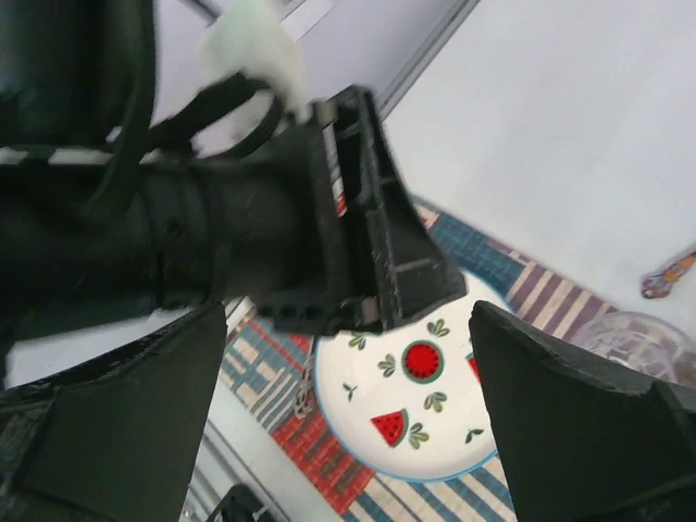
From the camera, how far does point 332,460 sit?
0.414 m

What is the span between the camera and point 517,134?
18.58 inches

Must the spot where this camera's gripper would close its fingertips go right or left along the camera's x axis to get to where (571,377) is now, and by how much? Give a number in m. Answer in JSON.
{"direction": "right", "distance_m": 0.045}

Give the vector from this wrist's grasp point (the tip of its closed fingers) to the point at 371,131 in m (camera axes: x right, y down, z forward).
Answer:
(0.010, -0.070, 0.025)

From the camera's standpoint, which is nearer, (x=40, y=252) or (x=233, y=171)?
(x=40, y=252)

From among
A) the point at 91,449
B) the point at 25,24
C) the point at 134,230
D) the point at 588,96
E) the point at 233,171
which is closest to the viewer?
the point at 91,449

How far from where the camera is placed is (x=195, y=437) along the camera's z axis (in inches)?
4.73

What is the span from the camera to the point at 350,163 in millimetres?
178

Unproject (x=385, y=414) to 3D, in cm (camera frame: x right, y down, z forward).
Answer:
(3.3, 14.8, 40.7)

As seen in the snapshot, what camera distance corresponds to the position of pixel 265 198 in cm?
15.7

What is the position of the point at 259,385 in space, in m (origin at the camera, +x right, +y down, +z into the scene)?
(-0.101, 0.137, 0.466)

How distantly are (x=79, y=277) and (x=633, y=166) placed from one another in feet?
1.557

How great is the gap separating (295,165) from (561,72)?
1.463 feet

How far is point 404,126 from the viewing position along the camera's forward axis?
20.78 inches

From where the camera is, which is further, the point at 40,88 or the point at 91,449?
the point at 40,88

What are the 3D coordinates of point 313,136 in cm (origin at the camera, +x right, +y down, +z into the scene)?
(-1.4, -4.7, 16.0)

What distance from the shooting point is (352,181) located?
178 mm

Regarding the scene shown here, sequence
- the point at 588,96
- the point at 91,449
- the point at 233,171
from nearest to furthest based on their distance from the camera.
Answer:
the point at 91,449 → the point at 233,171 → the point at 588,96

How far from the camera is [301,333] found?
0.626ft

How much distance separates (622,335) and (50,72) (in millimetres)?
421

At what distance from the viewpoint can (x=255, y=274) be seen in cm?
15.7

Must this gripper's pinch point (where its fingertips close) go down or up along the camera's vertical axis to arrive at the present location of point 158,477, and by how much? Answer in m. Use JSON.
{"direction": "down", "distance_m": 0.033}

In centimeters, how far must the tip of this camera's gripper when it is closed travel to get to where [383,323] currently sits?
2.4

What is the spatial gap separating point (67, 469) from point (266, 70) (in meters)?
0.150

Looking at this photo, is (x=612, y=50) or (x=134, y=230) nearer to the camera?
(x=134, y=230)

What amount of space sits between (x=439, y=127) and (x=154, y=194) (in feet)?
1.430

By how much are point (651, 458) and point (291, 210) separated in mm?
131
